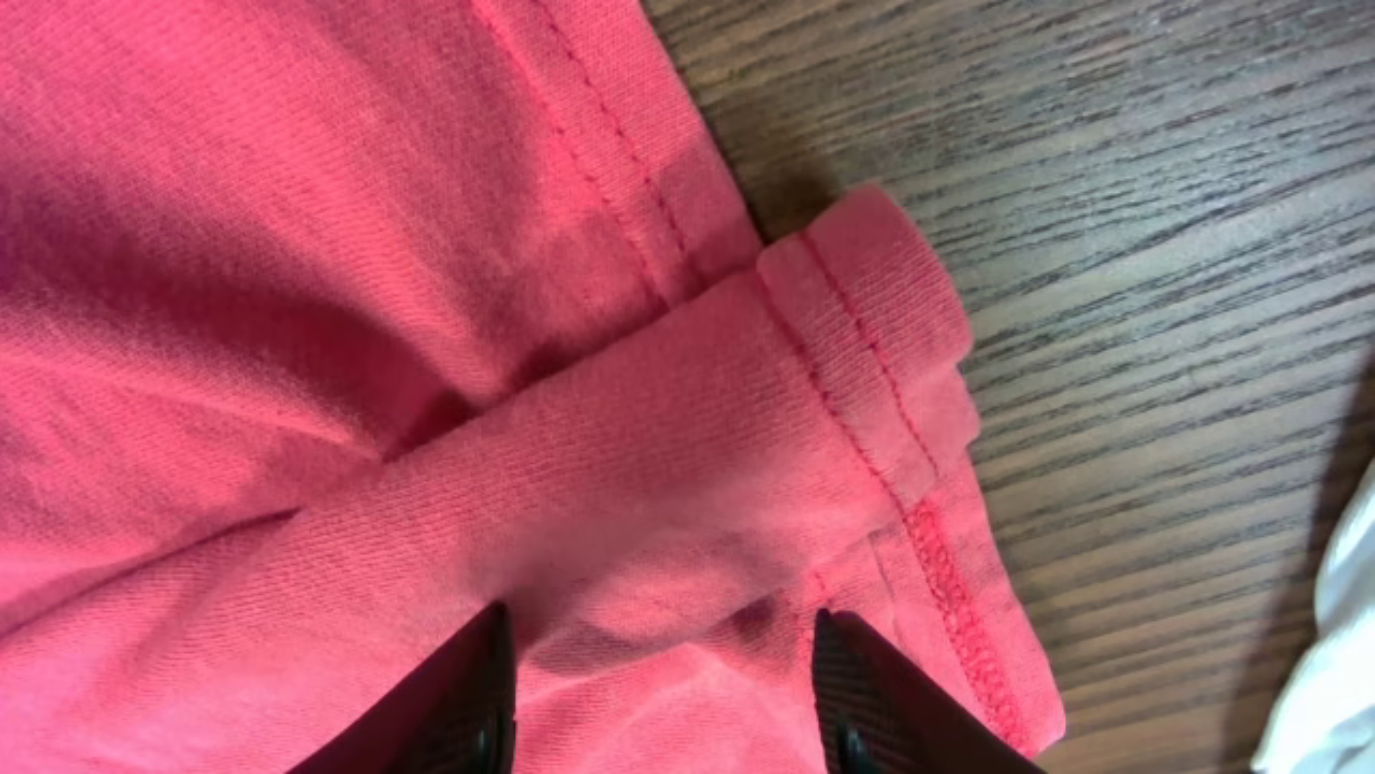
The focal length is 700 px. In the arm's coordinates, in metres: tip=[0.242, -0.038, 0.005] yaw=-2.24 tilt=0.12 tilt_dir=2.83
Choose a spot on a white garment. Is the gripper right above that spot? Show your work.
White garment: pixel (1320, 732)
Going straight down, the gripper lands at: (678, 613)
Gap right in the image: about 0.125 m
Gap up in the image: about -0.049 m
Image right, in the arm's axes = (cos(yaw), sin(yaw)) = (cos(-2.24), sin(-2.24)) = (-0.620, -0.784)
Image up, in the arm's axes = (-sin(yaw), cos(yaw)) = (0.784, -0.620)
Move = gap right * image right + gap up * image up = 0.125 * (-0.620, -0.784) + (-0.049) * (0.784, -0.620) = (-0.116, -0.068) m
Target = tip + move = (0.242, -0.038) + (-0.116, -0.068) = (0.126, -0.106) m
Distance to move = sqrt((-0.116)^2 + (-0.068)^2) = 0.134 m
Lined up (within 0.02 m)? 0.134 >= 0.02, so no
